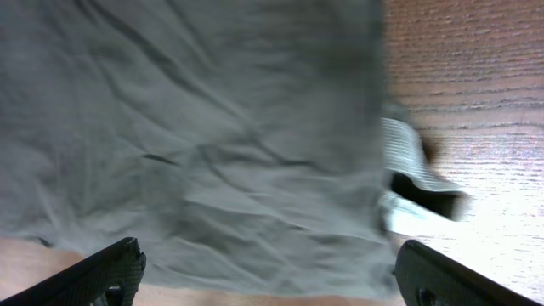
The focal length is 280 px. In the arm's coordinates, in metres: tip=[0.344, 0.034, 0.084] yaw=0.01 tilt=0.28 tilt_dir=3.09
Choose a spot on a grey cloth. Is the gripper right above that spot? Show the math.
Grey cloth: pixel (191, 116)
Where the gripper would land: (310, 150)
Gap right in the image ≈ -0.085 m
Gap up in the image ≈ 0.015 m
Image right, in the arm's axes = (cos(yaw), sin(yaw)) = (cos(0.01), sin(0.01)) = (1.000, 0.010)
Image up, in the arm's axes = (-sin(yaw), cos(yaw)) = (-0.010, 1.000)
Move = gap right * image right + gap up * image up = -0.085 * (1.000, 0.010) + 0.015 * (-0.010, 1.000) = (-0.085, 0.014) m
Goal = tip + move = (0.344, 0.034) + (-0.085, 0.014) = (0.259, 0.048) m
Length of the move = sqrt((-0.085)^2 + 0.014^2) = 0.086 m
Lined up (within 0.02 m)? 0.086 >= 0.02, so no
